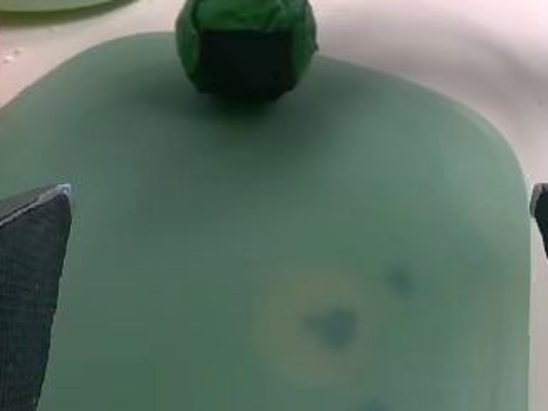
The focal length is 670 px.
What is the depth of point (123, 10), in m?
0.36
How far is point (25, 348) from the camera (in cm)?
8.2
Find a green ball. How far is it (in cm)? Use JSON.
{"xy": [245, 26], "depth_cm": 25.8}
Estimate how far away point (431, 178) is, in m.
0.26
